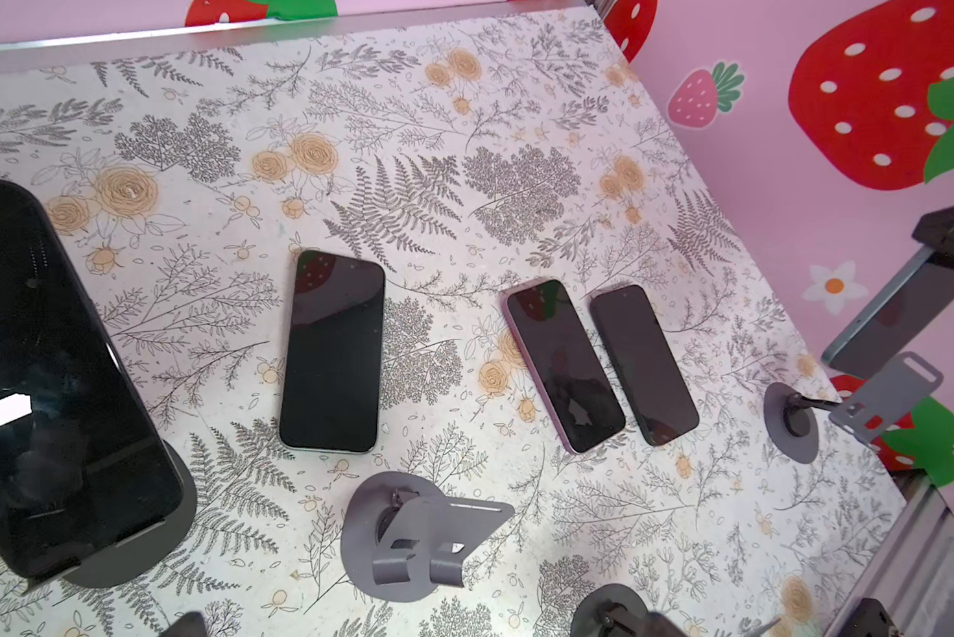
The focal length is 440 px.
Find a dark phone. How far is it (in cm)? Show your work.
Position in the image: (329, 413)
Opposite edges: (326, 449), (346, 256)
Span in the image = sqrt((346 - 326)**2 + (449 - 256)**2) = 194 px
Physical span ~ 14.0 cm
Distance = focal length * physical span / span in the image = 440 * 14.0 / 194 = 31.8 cm
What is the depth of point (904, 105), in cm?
42.0
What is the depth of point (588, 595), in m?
0.340
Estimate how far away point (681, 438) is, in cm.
41.2
